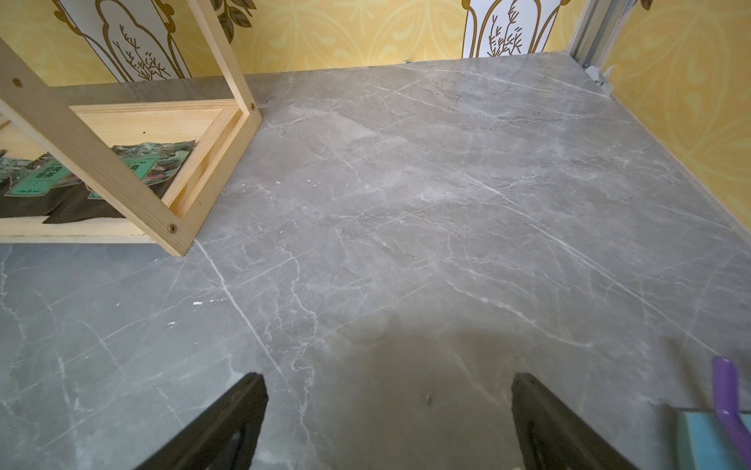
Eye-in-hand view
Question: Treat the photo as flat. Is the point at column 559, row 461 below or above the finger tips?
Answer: below

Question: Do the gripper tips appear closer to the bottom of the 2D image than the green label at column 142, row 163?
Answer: yes

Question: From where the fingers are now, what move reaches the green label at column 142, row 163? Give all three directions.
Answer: left: 8.5 in, up: 1.5 in, forward: 6.7 in

